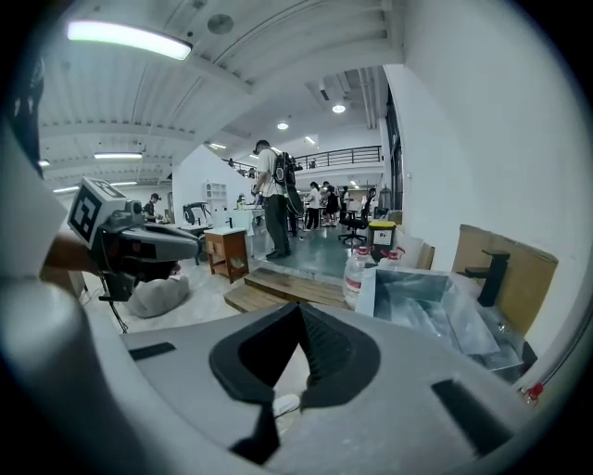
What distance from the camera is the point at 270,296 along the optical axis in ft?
5.01

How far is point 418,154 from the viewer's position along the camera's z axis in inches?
46.55

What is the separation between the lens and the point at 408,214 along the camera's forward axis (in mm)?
1745

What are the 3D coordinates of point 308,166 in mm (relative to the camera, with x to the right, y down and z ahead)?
(534, -3730, 7265)

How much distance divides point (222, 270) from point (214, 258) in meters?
0.37

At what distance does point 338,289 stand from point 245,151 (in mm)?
7256

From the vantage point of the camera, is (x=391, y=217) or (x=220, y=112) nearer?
(x=220, y=112)

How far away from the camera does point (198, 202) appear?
12.063 feet

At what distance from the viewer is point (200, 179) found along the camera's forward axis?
4636mm

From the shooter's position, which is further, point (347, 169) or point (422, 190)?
point (347, 169)

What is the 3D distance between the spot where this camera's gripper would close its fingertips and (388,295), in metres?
0.67

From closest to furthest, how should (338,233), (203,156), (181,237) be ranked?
1. (181,237)
2. (338,233)
3. (203,156)

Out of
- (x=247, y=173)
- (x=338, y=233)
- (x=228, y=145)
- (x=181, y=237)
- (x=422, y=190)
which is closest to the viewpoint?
(x=181, y=237)

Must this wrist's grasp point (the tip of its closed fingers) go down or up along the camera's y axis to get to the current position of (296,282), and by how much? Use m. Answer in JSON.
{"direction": "down", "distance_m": 0.525}

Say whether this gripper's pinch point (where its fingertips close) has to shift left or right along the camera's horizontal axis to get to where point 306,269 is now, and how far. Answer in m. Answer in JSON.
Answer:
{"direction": "right", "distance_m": 0.109}

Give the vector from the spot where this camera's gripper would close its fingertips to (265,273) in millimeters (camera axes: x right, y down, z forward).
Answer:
(-453, 490, 1791)

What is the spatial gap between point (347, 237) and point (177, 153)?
5.12 meters

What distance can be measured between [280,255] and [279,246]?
0.521 ft

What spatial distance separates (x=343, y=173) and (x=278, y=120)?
390.8 centimetres

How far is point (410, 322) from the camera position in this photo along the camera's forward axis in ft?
1.32

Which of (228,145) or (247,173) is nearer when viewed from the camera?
(228,145)

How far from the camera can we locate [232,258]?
1.96 meters

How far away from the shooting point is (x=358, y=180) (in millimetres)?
6186

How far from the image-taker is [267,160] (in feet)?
5.96

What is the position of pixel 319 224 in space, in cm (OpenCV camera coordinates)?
(71.8, -35.8, 478.7)

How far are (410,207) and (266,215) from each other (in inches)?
83.61

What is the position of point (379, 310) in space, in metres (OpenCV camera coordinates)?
(0.342, 0.320, 0.503)
